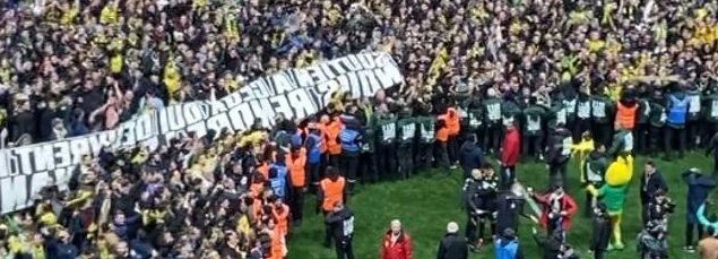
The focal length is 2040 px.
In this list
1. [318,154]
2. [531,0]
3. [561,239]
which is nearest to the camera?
[561,239]

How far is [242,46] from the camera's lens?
105 feet

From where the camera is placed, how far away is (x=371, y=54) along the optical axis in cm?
3188

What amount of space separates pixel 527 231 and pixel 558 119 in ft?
8.29

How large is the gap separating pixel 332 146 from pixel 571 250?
5.57m

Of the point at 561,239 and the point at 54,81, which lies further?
the point at 54,81

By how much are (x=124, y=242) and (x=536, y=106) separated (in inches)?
367

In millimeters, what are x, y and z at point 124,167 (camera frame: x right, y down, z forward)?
(-2948, 485, 26171)

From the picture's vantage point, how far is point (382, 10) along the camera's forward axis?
3382 centimetres

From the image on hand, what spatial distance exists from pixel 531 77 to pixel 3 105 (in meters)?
7.94

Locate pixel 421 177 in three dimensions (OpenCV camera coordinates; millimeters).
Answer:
(945, 722, 31108)

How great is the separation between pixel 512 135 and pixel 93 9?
7.51m

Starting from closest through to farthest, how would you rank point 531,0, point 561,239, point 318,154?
point 561,239 < point 318,154 < point 531,0

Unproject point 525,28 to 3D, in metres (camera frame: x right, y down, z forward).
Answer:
(2.69, -1.63, 33.07)

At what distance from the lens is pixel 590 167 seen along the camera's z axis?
28258mm

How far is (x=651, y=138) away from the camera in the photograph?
32.0 meters

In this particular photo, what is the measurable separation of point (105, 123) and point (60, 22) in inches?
147

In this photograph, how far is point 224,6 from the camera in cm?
3387

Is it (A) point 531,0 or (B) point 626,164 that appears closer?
(B) point 626,164

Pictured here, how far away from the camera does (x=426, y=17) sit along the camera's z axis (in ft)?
109

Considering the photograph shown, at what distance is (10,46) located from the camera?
1213 inches

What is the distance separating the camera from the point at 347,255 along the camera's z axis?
26.3 meters
